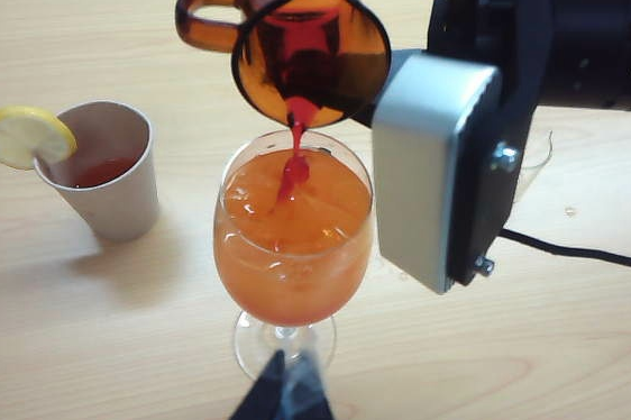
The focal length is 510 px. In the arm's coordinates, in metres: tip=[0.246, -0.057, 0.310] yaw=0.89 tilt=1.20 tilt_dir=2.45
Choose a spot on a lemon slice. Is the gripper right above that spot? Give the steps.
Lemon slice: at (21, 135)
Going straight down, the gripper lands: below the picture
Error right in the picture ≈ -0.187 m
Error up in the picture ≈ 0.188 m
Picture right, in the arm's axes = (cos(yaw), sin(yaw)) = (cos(0.89), sin(0.89)) = (0.629, 0.777)
Picture up, in the arm's axes = (-sin(yaw), cos(yaw)) = (-0.777, 0.629)
Move = error right × picture right + error up × picture up = -0.187 × (0.629, 0.777) + 0.188 × (-0.777, 0.629) = (-0.264, -0.027) m
Goal = tip + move = (0.246, -0.057) + (-0.264, -0.027) = (-0.018, -0.084) m
Length of the move = √((-0.264)² + (-0.027)²) = 0.265 m
Lined up (within 0.02 m)? 0.265 ≥ 0.02, so no
